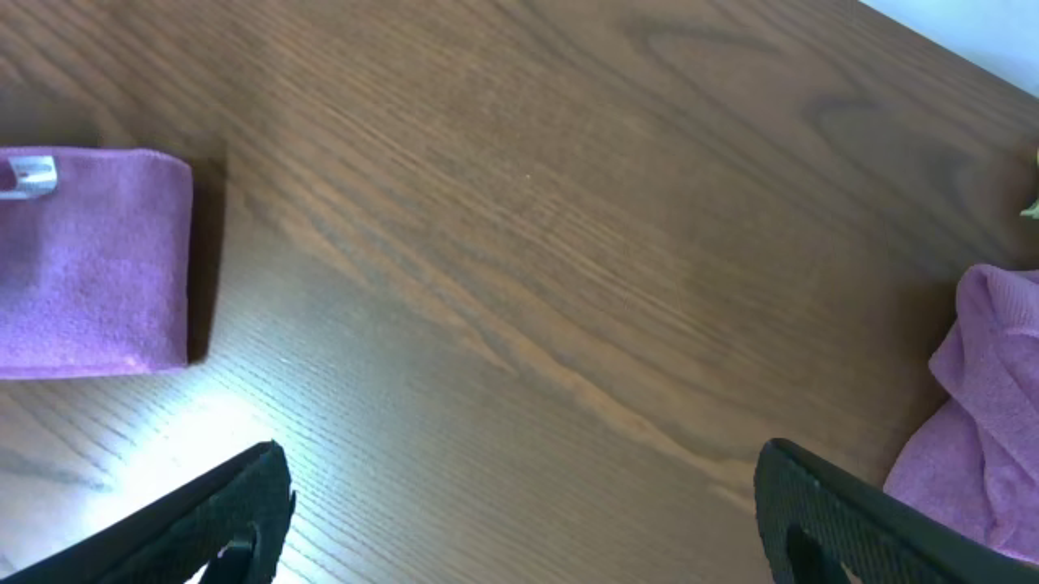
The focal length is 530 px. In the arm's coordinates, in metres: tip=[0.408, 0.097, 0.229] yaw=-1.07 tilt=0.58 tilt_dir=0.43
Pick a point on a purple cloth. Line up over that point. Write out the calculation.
Purple cloth: at (91, 237)
Spot straight below the gripper: (498, 403)
Error right in the picture ≈ -0.229 m
Error up in the picture ≈ 0.092 m
Picture right, in the arm's axes = (cos(yaw), sin(yaw)) = (cos(-1.07), sin(-1.07)) = (0.480, -0.877)
Picture up, in the arm's axes = (-sin(yaw), cos(yaw)) = (0.877, 0.480)
Move = error right · picture right + error up · picture up = -0.229 · (0.480, -0.877) + 0.092 · (0.877, 0.480) = (-0.029, 0.245) m
New position = tip + move = (0.408, 0.097) + (-0.029, 0.245) = (0.379, 0.342) m
Distance to move = √((-0.029)² + 0.245²) = 0.247 m
Lined up before the move (within 0.02 m)? 0.247 ≥ 0.02, so no
